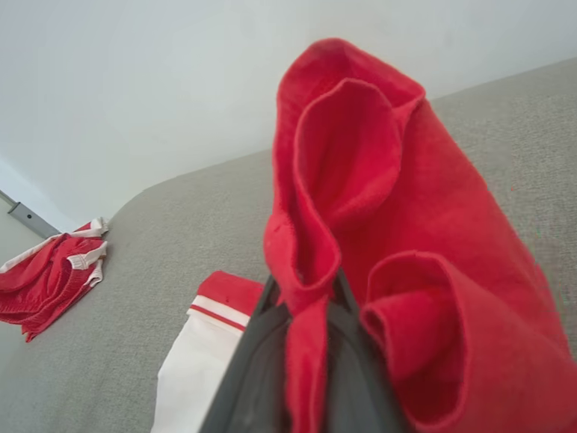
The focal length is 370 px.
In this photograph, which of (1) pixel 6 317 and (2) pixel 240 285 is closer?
(2) pixel 240 285

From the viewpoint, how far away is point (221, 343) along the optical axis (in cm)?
25.4

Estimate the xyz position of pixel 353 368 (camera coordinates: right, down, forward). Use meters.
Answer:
(0.012, 0.027, 0.065)

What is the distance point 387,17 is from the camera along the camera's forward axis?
473mm

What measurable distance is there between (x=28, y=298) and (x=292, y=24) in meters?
0.514

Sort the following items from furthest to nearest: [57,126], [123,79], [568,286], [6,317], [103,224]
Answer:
1. [57,126]
2. [123,79]
3. [103,224]
4. [6,317]
5. [568,286]

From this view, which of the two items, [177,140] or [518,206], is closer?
[518,206]

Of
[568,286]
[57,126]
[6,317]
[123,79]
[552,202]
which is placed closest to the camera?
[568,286]

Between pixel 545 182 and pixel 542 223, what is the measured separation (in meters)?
0.036

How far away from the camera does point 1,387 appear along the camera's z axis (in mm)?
466

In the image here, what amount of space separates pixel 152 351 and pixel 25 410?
19.6cm

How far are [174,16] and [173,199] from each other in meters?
0.283

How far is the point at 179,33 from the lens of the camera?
593 mm

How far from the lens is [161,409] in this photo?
244 millimetres

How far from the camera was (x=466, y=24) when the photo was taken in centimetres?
44.6

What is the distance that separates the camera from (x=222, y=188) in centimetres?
47.5

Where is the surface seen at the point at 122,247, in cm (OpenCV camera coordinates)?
(-22.2, 4.2, 51.4)

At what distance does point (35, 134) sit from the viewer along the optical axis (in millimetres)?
906

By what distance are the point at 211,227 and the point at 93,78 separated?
19.77 inches

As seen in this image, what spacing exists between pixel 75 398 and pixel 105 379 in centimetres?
4.3

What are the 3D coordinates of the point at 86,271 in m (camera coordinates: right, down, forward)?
(-0.249, 0.067, 0.473)

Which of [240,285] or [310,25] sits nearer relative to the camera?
[240,285]

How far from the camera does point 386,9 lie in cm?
46.7
